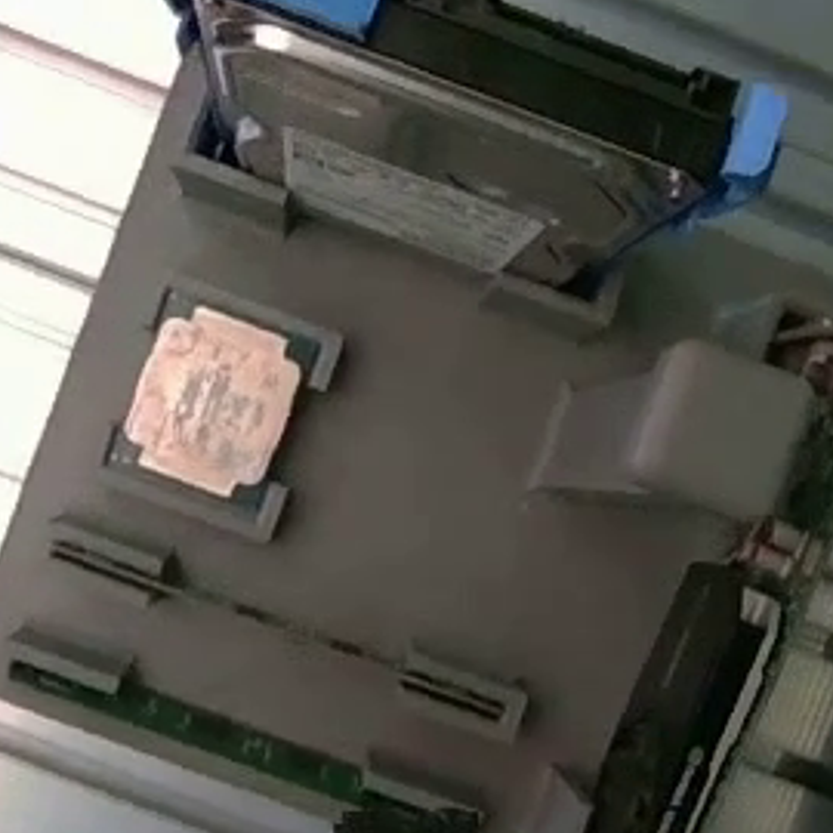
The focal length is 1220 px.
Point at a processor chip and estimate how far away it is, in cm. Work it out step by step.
Pixel: (217, 387)
Edges: (181, 484), (242, 322)
Size in the image = sqrt((242 - 181)**2 + (484 - 322)**2) = 173 px
Actual size ~ 4.9 cm
Distance from the camera = focal length * actual size / size in the image = 1220 * 4.9 / 173 = 34.6 cm
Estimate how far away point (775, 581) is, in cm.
30.3
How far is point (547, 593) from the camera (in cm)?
36.2
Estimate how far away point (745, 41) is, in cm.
37.0
